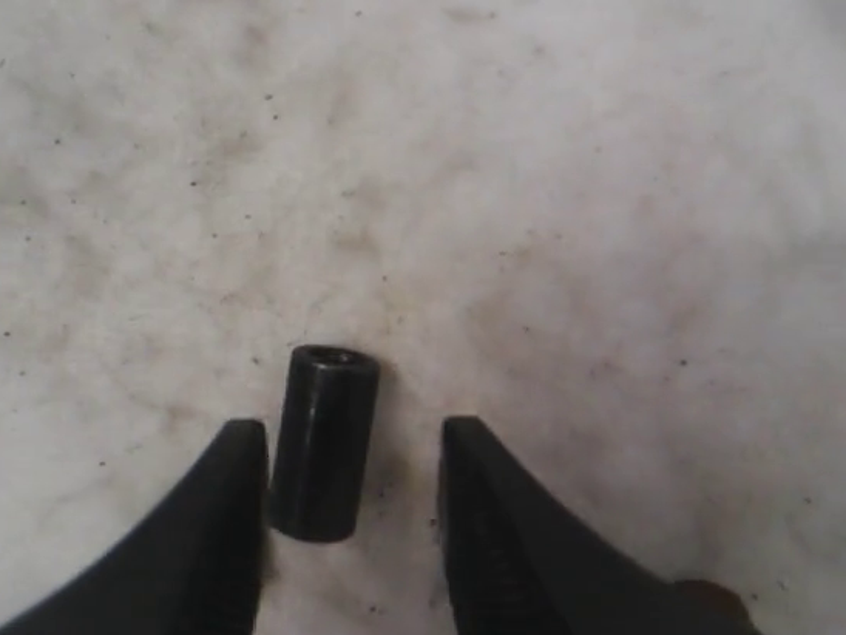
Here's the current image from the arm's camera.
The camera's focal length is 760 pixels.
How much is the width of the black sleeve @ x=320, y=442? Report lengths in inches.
0.7 in

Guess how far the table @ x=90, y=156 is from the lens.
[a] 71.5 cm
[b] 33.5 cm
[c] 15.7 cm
c

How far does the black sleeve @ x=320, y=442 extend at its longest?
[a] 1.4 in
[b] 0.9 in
a

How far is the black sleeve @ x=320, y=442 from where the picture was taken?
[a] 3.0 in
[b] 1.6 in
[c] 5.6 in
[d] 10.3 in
c

